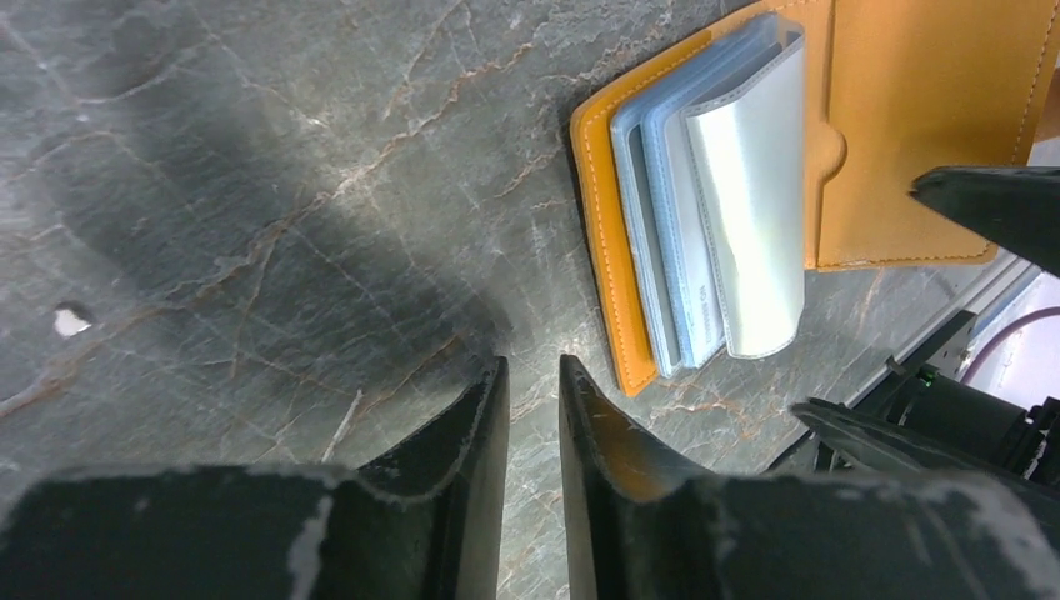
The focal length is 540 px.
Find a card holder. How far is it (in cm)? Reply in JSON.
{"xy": [745, 118], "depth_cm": 13.5}
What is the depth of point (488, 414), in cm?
10.1
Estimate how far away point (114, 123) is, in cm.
8.5
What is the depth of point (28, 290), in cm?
8.6
